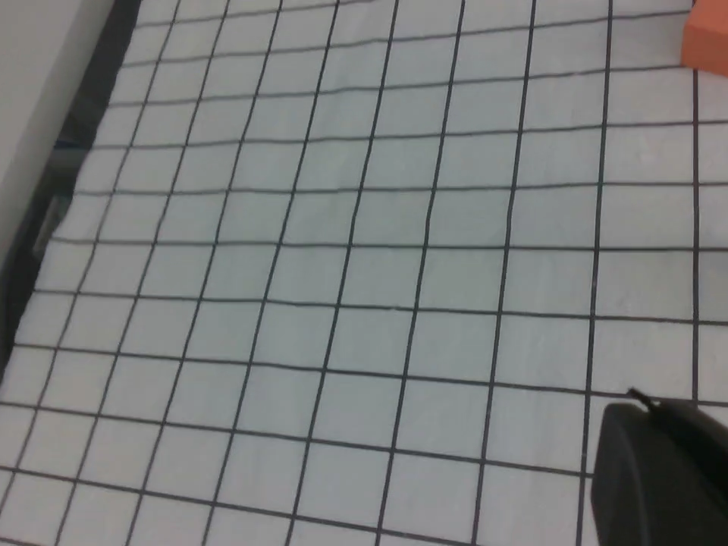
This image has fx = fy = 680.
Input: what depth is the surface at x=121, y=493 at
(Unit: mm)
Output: 412 mm.
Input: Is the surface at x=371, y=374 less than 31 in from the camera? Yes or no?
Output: Yes.
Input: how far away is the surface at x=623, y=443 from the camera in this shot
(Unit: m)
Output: 0.099 m.
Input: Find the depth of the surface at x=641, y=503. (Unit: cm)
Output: 8.2 cm.
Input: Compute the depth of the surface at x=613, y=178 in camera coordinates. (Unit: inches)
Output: 14.9 in.
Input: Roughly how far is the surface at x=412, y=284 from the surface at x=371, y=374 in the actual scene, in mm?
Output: 56 mm.
